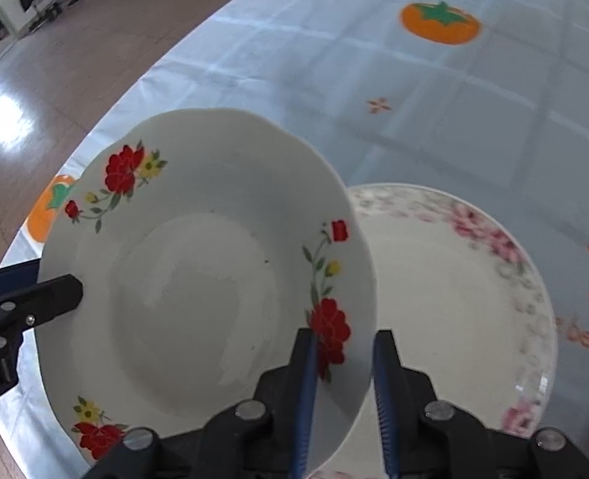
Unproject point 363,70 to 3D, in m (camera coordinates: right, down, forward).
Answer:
(0.060, -0.157, 0.310)

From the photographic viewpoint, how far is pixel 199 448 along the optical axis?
0.064 meters

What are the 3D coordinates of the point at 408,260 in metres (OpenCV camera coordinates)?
(0.065, 0.012, 0.204)

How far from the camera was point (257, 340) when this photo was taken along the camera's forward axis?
15.1 centimetres

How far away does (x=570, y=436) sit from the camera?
0.151m

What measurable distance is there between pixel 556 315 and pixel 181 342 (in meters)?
0.216

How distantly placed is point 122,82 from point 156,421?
2283 mm

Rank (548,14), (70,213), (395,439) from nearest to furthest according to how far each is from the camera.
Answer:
(395,439), (70,213), (548,14)

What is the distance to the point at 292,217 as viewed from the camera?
0.477ft

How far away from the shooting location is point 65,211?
17.2cm

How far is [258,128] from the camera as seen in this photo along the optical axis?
0.146m

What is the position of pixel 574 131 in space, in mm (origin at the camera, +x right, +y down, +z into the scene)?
(235, -96, 237)

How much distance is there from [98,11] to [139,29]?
1.212m

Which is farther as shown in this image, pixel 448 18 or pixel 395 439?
pixel 448 18

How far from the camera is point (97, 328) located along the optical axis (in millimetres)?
169

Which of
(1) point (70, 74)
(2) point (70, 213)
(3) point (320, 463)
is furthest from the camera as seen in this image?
(1) point (70, 74)

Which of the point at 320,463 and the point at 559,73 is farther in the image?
the point at 559,73

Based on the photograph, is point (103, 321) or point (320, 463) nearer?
point (320, 463)

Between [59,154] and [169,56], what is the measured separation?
73.54 inches

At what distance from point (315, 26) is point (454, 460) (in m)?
0.409

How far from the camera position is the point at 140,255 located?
0.583 ft

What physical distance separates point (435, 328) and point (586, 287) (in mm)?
116

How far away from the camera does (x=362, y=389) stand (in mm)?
112
